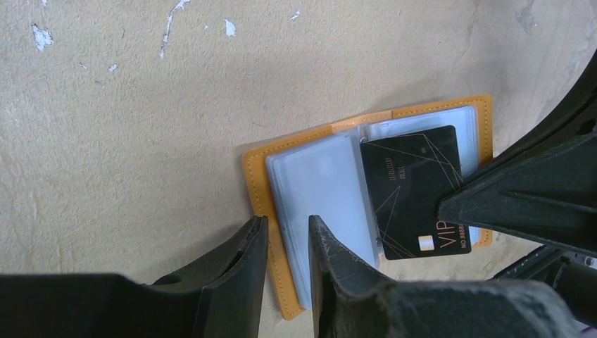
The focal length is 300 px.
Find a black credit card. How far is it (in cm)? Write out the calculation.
Position in the image: (411, 161)
Edges: (371, 201), (456, 189)
Size in pixels = √((456 − 371)² + (201 − 189)²) = 86 px
Actual size ≈ 5.0 cm
Distance = focal length × actual size ÷ size in pixels = 300 × 5.0 ÷ 86 = 17.4 cm
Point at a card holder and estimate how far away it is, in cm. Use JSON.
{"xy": [253, 158], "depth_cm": 15.3}
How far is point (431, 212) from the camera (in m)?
0.186
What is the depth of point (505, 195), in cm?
16.3
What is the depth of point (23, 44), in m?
0.107
